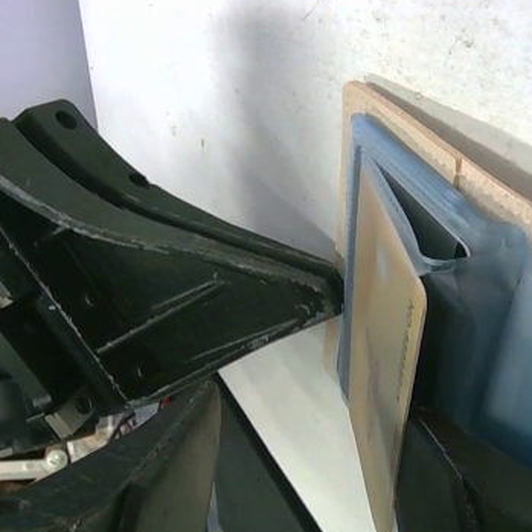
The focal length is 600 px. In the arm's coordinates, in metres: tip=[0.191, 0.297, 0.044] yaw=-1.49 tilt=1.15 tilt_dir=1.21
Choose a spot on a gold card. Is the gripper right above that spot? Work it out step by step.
Gold card: pixel (389, 293)
Spot straight below the gripper: (371, 377)
Error right in the picture ≈ 0.007 m
Error up in the picture ≈ 0.028 m
Picture right, in the arm's axes = (cos(yaw), sin(yaw)) = (cos(-1.49), sin(-1.49)) = (0.081, -0.997)
Picture up, in the arm's axes = (-sin(yaw), cos(yaw)) = (0.997, 0.081)
Move = error right × picture right + error up × picture up = 0.007 × (0.081, -0.997) + 0.028 × (0.997, 0.081) = (0.028, -0.005) m
Goal = tip + move = (0.191, 0.297) + (0.028, -0.005) = (0.219, 0.292) m
Distance to move = √(0.028² + (-0.005)²) = 0.028 m
Lined up (within 0.02 m)? 0.028 ≥ 0.02, so no
